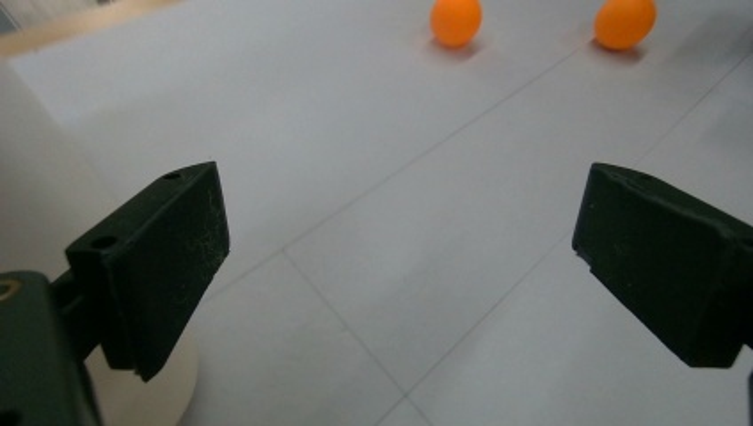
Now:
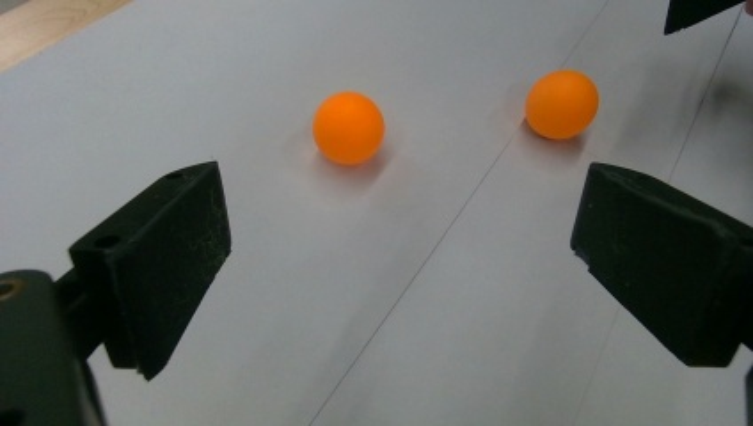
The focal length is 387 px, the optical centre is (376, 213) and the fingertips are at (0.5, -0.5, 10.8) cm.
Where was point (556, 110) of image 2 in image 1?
[617, 22]
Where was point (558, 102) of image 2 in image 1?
[620, 14]
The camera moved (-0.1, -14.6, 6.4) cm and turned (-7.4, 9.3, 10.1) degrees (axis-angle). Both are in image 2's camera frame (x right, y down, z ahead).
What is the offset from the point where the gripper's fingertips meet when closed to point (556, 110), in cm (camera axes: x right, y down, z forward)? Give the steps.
In image 1: (617, 22)
Lens distortion: small
Without the rotation = (617, 22) rotated by (7.4, -9.3, -10.1) degrees = (512, -61)
Parallax in y = -61 − 110 = -171 px
Pixels from centre = -61 − 213 = -274 px
Depth = (focal length × move down − pixels from centre × move ahead) ÷ parallax = (387 × (-14.6) − (-274) × 6.4) ÷ (-171) = (-5650.2 − (-1753.6)) ÷ (-171) = -3896.6 ÷ (-171) = 22.8 cm
Right of the camera = (x − centre x) × depth ÷ focal length = (556 − 376) × 22.8 ÷ 387 = 10.6 cm
Down from the camera = (y − centre y) × depth ÷ focal length = (110 − 213) × 22.8 ÷ 387 = -6.1 cm
From the fingertips = (right, down, depth) − fingertips = (10.6, -6.1, 22.8) − (0.5, -0.5, 10.8) = (10.1, -5.6, 12.0) cm
Would closing now pinch that exact spot? no
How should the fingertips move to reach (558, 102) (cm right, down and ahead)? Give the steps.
In image 1: (620, 14)
Lens distortion: small
Without the rotation = (620, 14) rotated by (7.4, -9.3, -10.1) degrees = (514, -70)
Parallax in y = -70 − 102 = -172 px
Pixels from centre = -70 − 213 = -283 px
Depth = (focal length × move down − pixels from centre × move ahead) ÷ parallax = (387 × (-14.6) − (-283) × 6.4) ÷ (-172) = (-5650.2 − (-1811.2)) ÷ (-172) = -3839 ÷ (-172) = 22.3 cm
Right of the camera ≈ 10.6 cm
Down from the camera ≈ -6.5 cm
From the fingertips = (right, down, depth) − fingertips = (10.6, -6.5, 22.3) − (0.5, -0.5, 10.8) = (10.1, -6.0, 11.5) cm
Would closing now pinch that exact spot? no
